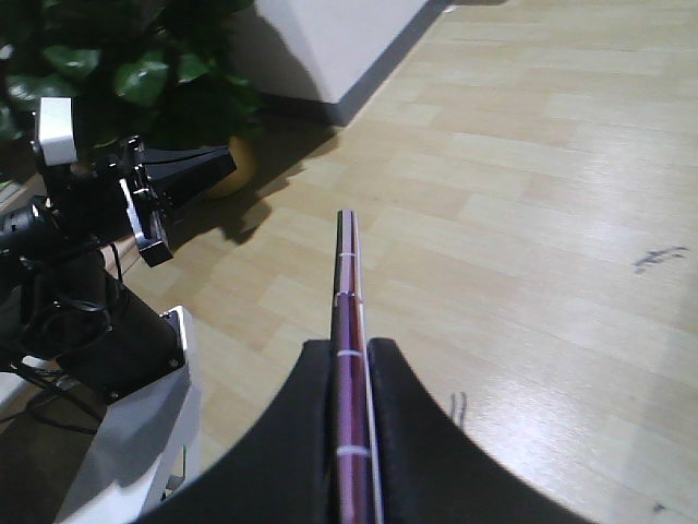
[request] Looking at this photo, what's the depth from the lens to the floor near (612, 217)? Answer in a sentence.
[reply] The distance between the lens and the floor near (612, 217) is 141.9 centimetres.
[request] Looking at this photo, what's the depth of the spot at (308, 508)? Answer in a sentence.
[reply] The distance between the lens and the spot at (308, 508) is 6.0 centimetres.
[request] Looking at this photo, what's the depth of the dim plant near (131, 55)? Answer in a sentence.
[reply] The distance between the lens and the dim plant near (131, 55) is 137.9 centimetres.
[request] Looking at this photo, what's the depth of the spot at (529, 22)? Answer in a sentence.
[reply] The distance between the lens and the spot at (529, 22) is 211.1 centimetres.
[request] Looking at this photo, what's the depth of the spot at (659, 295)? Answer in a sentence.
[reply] The distance between the lens and the spot at (659, 295) is 124.5 centimetres.
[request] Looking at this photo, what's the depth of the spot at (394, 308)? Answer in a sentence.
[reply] The distance between the lens and the spot at (394, 308) is 145.6 centimetres.
